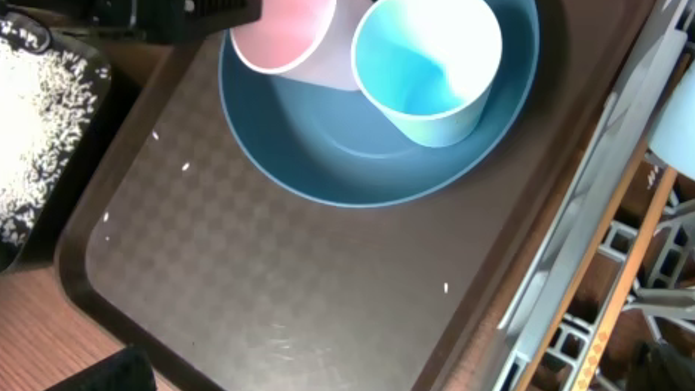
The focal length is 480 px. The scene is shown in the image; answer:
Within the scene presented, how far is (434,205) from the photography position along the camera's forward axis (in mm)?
314

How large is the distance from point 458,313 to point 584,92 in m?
0.16

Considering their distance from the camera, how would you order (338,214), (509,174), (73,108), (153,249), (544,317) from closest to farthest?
(544,317) < (509,174) < (338,214) < (153,249) < (73,108)

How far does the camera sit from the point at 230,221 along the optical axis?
0.35 meters

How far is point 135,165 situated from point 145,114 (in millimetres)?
40

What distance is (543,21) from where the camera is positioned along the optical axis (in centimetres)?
31.7

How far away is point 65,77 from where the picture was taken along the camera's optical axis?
1.398 ft

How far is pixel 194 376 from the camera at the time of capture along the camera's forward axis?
339 millimetres

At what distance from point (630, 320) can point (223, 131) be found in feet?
0.99

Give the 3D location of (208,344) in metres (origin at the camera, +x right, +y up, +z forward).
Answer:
(-0.097, -0.105, 0.341)

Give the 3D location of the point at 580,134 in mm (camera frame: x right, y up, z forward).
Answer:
(147, 39, 294)

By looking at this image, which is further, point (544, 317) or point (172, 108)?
point (172, 108)

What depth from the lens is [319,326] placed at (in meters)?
0.32

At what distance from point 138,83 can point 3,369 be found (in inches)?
9.86

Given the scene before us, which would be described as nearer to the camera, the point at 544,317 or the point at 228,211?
the point at 544,317

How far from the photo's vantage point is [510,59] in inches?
11.60

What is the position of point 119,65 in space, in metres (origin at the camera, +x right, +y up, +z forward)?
(-0.189, 0.107, 0.414)

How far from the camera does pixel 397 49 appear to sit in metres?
0.29

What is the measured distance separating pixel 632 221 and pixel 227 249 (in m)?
0.27

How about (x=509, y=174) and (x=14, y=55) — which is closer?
(x=509, y=174)

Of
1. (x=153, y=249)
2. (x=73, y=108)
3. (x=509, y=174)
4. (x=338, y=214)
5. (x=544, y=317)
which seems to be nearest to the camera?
(x=544, y=317)

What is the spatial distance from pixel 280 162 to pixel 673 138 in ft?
0.71

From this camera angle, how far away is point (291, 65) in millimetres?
271
